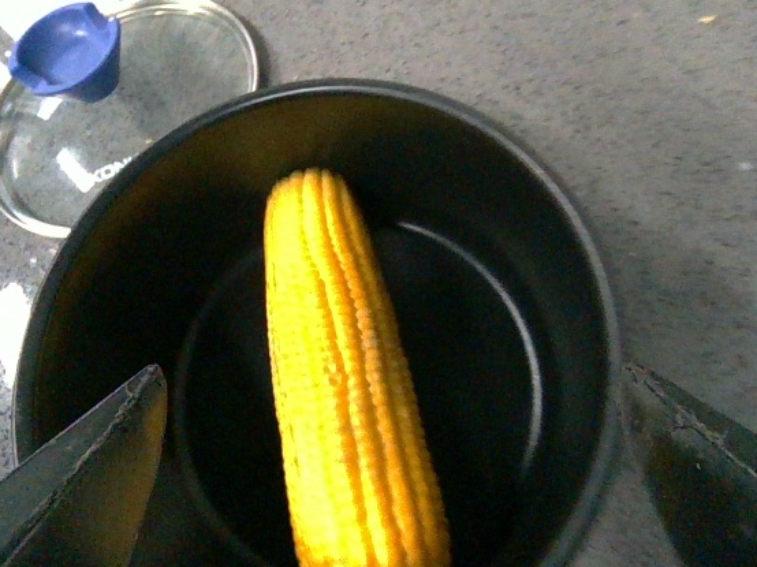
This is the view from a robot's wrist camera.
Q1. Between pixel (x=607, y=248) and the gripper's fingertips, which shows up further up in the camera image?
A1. pixel (x=607, y=248)

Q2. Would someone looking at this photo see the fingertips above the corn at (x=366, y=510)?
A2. yes

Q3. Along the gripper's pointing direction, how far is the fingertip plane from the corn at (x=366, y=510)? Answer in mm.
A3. 26 millimetres

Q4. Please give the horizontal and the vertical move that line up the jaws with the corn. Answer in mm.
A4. 1 millimetre to the left, 76 millimetres down

